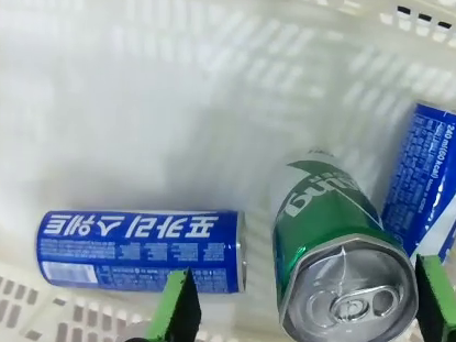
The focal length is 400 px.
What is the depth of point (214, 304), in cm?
27.8
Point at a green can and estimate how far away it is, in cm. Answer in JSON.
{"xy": [335, 253], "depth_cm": 12.8}
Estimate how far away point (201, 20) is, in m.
0.232
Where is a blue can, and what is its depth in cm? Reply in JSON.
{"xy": [140, 251], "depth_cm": 21.6}
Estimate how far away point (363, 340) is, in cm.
13.7
